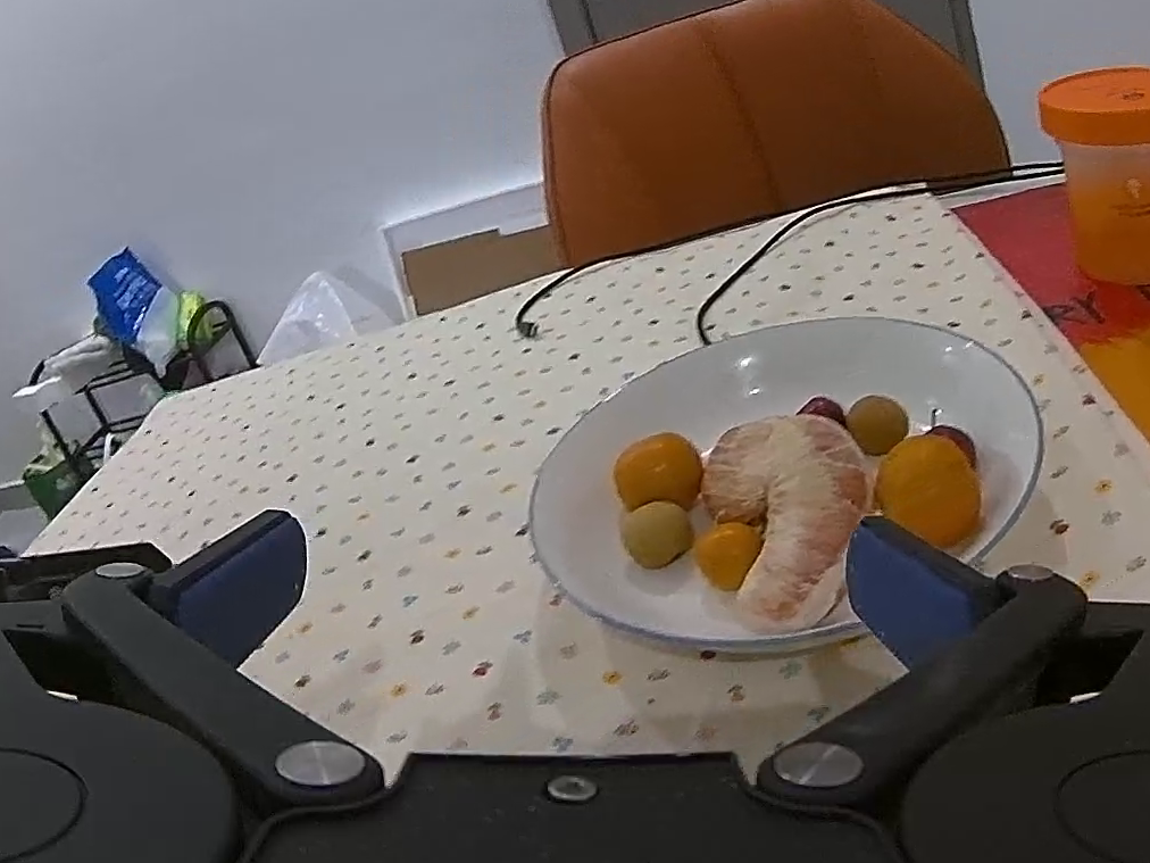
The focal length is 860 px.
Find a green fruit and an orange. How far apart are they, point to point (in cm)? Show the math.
Green fruit: pixel (658, 532), depth ≈ 32.7 cm
Orange: pixel (664, 466), depth ≈ 34.7 cm
Gap in the image plane ≈ 2.3 cm
Depth gap = 34.7 − 32.7 = 2.0 cm
Distance = √(gap in the image plane² + depth gap²) = √(2.3² + 2.0²) = 3.0 cm
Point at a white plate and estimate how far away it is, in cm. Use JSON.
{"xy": [759, 373], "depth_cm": 40.5}
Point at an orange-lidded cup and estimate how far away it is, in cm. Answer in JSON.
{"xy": [1125, 127], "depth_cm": 36.3}
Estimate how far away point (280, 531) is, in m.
0.12
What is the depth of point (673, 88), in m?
0.79
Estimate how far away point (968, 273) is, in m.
0.47
